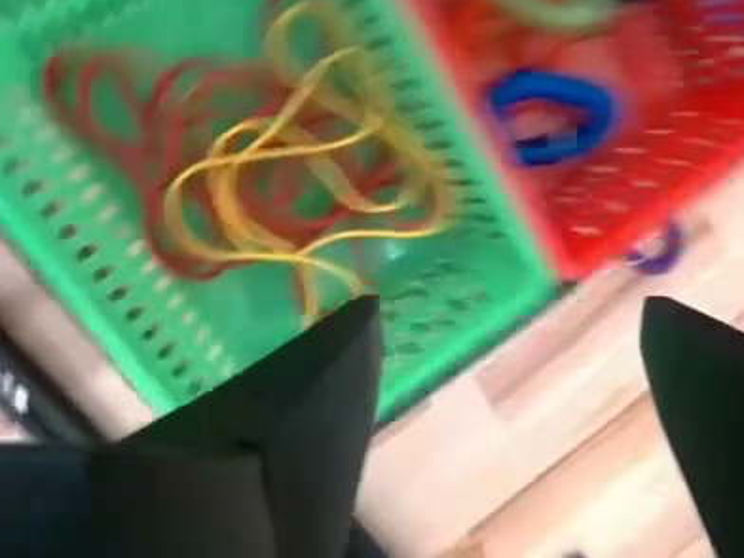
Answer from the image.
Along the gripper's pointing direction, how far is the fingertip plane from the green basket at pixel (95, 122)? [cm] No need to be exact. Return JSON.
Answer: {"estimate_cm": 9}
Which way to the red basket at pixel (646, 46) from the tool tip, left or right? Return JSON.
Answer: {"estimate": "right"}
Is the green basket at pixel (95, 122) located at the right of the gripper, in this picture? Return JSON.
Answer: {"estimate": false}
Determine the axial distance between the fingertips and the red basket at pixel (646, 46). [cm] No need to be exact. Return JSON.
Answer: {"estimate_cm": 16}
